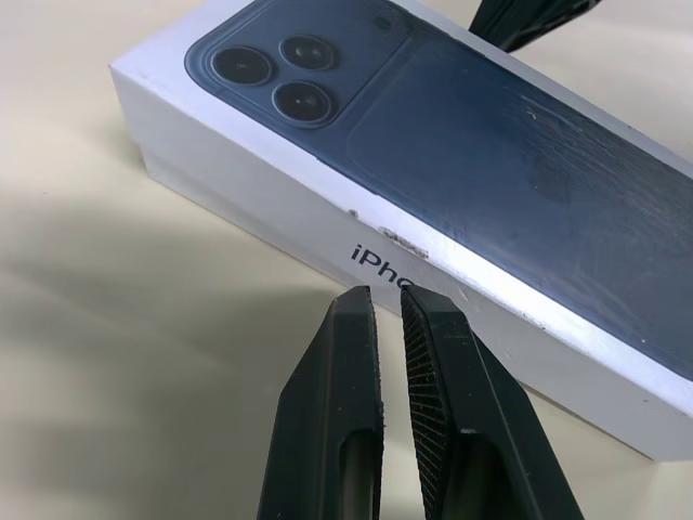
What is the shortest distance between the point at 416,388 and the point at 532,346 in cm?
4.1

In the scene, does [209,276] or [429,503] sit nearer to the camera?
[429,503]

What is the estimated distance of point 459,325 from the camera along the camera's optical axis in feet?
0.24

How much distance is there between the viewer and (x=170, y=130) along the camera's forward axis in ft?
0.34

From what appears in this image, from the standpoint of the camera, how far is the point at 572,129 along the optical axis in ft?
0.43

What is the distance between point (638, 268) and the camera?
11.0cm

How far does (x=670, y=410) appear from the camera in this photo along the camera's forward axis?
0.10 meters

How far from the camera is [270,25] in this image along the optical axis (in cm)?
11.5

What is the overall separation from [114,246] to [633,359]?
0.435 feet

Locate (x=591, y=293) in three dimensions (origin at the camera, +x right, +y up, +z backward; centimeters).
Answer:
(5.9, -0.8, -10.2)

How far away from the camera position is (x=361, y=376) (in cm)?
6.4

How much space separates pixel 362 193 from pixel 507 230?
37 millimetres

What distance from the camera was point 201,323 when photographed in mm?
110

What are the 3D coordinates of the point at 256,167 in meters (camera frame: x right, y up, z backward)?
(-0.021, 0.022, -0.099)

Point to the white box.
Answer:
[260,212]

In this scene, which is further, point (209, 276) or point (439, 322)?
point (209, 276)

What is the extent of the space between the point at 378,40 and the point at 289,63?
3.2 centimetres
